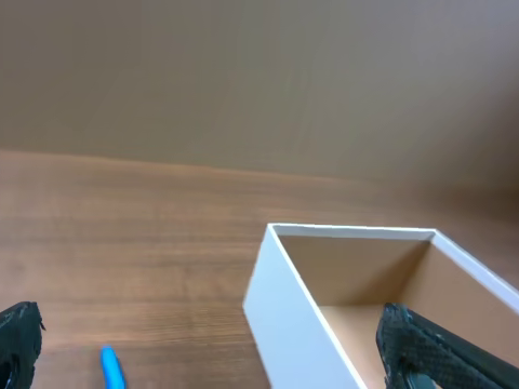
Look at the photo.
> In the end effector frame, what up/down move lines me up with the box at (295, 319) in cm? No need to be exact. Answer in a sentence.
For the arm to point straight at the box at (295, 319), its up/down shift in the gripper's own frame is 11 cm down.
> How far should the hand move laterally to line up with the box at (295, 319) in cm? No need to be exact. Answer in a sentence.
To line the gripper up with the box at (295, 319), it needs to move 6 cm to the right.
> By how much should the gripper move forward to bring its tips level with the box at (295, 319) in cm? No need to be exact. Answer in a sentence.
The remaining forward travel before the fingers are even with the box at (295, 319) is 11 cm.
